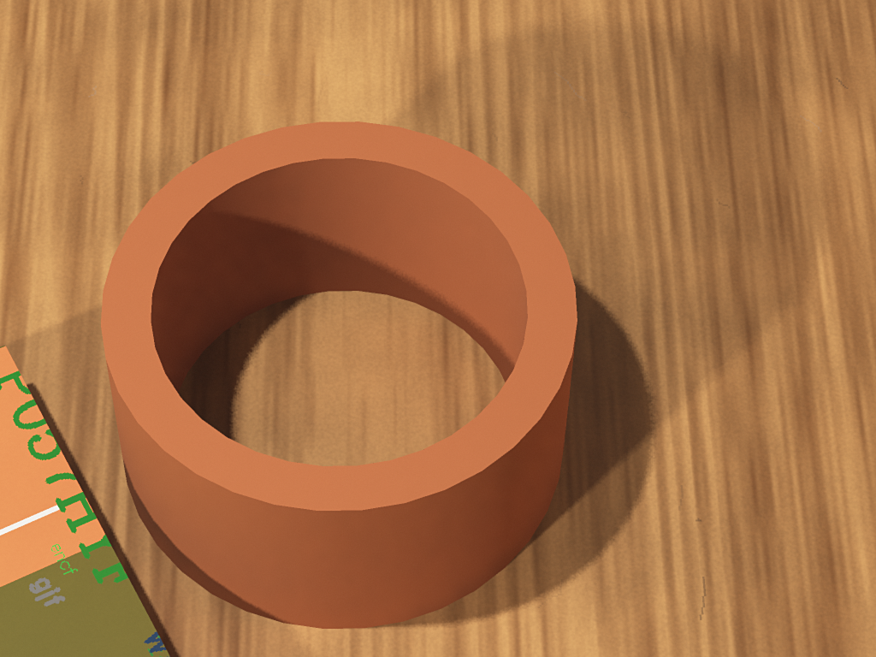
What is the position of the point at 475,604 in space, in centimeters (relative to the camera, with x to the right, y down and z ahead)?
(0.8, 5.7, 51.8)

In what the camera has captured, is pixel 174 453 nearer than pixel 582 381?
Yes

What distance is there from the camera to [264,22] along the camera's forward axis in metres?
0.608

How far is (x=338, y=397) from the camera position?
547 millimetres

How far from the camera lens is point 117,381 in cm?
49.1

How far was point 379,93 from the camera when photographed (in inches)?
23.47

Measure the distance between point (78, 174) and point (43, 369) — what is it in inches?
2.17

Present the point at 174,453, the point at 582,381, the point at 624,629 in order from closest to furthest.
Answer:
the point at 174,453 < the point at 624,629 < the point at 582,381

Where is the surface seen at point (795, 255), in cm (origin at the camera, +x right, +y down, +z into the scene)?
(8.2, -1.7, 57.0)

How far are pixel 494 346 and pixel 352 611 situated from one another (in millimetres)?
73

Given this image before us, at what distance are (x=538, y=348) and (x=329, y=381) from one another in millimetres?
69

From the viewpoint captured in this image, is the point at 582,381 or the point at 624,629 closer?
the point at 624,629

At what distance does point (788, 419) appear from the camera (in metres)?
0.545

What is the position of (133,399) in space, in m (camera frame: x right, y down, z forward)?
(-0.060, 0.014, 0.488)

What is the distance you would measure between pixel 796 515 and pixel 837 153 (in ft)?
0.330

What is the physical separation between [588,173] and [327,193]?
0.255 feet

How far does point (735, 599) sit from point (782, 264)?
88 millimetres

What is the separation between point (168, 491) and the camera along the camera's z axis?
1.624 ft

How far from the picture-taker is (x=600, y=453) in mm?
539

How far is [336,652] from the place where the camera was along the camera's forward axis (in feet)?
1.677

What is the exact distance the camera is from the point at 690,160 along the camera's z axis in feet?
1.922

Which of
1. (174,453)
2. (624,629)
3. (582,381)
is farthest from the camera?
(582,381)
